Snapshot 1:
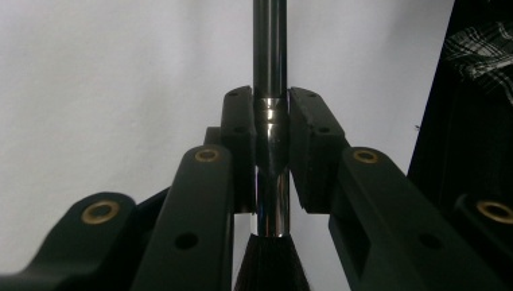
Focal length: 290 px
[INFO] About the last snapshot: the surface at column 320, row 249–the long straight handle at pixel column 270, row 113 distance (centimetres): 9.6
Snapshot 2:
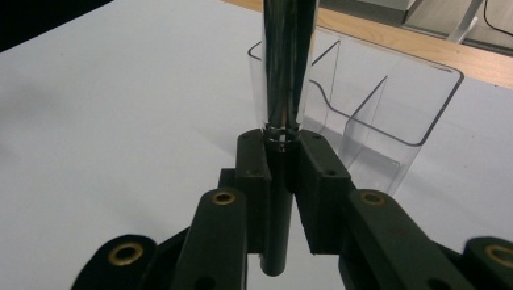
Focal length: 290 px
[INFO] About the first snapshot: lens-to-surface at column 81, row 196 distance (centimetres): 14.5
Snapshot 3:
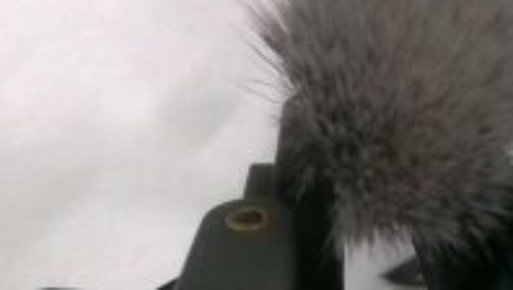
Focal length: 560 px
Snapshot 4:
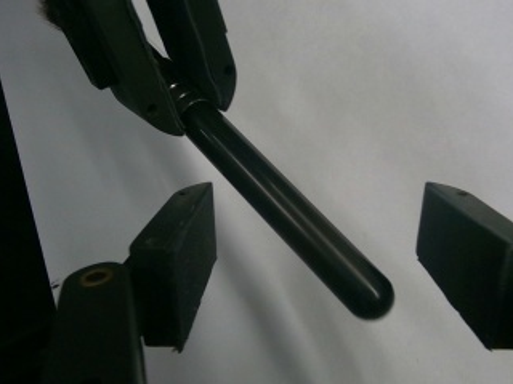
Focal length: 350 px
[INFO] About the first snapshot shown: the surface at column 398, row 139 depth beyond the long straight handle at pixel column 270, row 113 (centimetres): 8.4
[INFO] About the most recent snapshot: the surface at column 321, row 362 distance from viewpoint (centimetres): 13.9
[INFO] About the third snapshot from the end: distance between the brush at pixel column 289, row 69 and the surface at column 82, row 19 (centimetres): 54.9
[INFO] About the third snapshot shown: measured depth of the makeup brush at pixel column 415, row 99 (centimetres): 8.6
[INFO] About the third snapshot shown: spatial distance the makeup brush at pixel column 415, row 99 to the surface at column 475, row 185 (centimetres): 1.6
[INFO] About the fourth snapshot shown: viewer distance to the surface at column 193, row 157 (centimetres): 16.7
